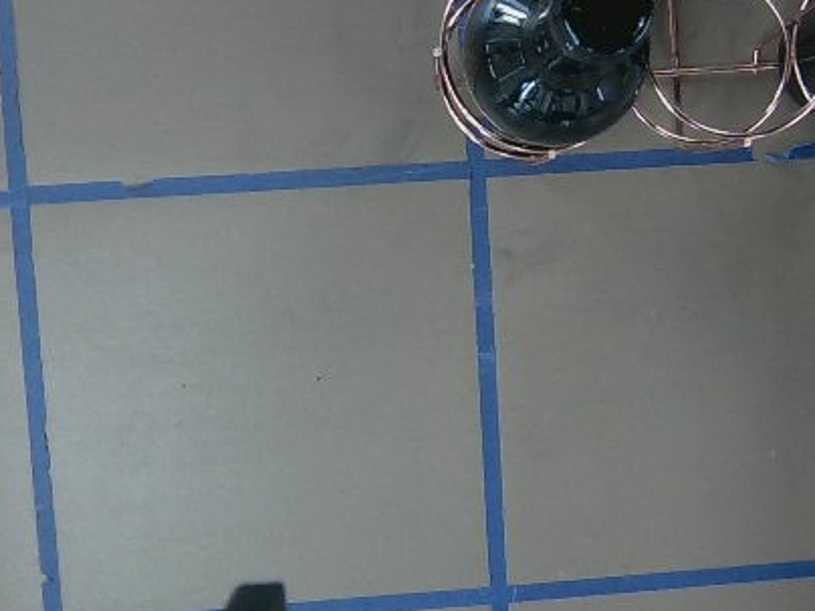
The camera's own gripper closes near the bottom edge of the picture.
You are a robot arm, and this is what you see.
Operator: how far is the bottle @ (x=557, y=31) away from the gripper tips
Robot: 6 in
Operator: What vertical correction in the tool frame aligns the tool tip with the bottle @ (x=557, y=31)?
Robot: 4 in up
